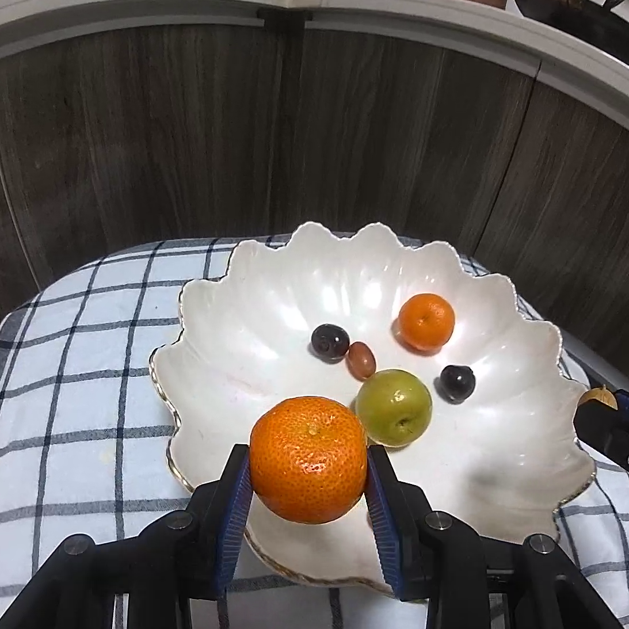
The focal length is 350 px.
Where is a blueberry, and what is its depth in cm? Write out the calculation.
Location: (329, 340)
Endpoints: (311, 336), (348, 348)
Apparent size = sqrt((348 - 311)^2 + (348 - 336)^2) = 39 px
True size ≈ 2.9 cm
Depth = focal length * true size / apparent size = 350 * 2.9 / 39 = 26.0 cm
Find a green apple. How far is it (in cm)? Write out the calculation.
Location: (393, 405)
Endpoints: (375, 373), (414, 440)
Apparent size = sqrt((414 - 375)^2 + (440 - 373)^2) = 78 px
True size ≈ 4.8 cm
Depth = focal length * true size / apparent size = 350 * 4.8 / 78 = 21.5 cm
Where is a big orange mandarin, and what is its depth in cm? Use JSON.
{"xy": [307, 452], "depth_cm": 10.4}
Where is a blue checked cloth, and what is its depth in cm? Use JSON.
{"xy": [67, 429], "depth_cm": 20.8}
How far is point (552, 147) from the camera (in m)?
0.290
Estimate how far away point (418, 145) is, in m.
0.403
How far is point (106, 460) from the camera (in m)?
0.200
